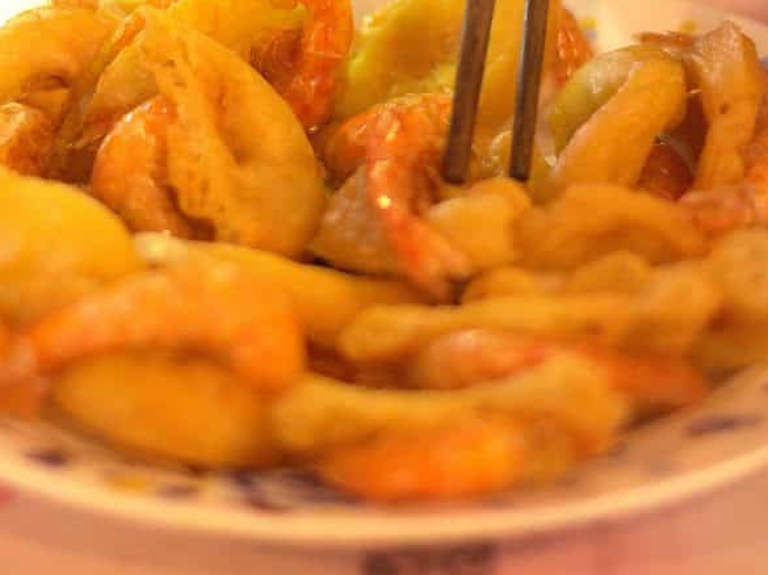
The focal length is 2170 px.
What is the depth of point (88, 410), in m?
0.45
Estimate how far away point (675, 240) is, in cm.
49.8
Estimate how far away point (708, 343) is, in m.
0.48
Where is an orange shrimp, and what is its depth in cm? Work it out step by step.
Location: (173, 324)
Edge pixels: (19, 336), (296, 322)
Apparent size = √((296 − 19)² + (336 − 322)²) = 277 px
Physical size ≈ 5.8 cm
Distance from the camera = focal length × physical size ÷ apparent size = 2170 × 5.8 ÷ 277 = 45.4 cm
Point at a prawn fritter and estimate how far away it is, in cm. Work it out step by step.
Location: (420, 411)
Edge pixels: (273, 418), (620, 397)
Apparent size = √((620 − 273)² + (418 − 397)²) = 348 px
Physical size ≈ 7.1 cm
Distance from the camera = focal length × physical size ÷ apparent size = 2170 × 7.1 ÷ 348 = 44.3 cm
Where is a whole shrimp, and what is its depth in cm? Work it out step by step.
Location: (529, 351)
Edge pixels: (416, 353), (705, 382)
Apparent size = √((705 − 416)² + (382 − 353)²) = 290 px
Physical size ≈ 6.2 cm
Distance from the camera = focal length × physical size ÷ apparent size = 2170 × 6.2 ÷ 290 = 46.4 cm
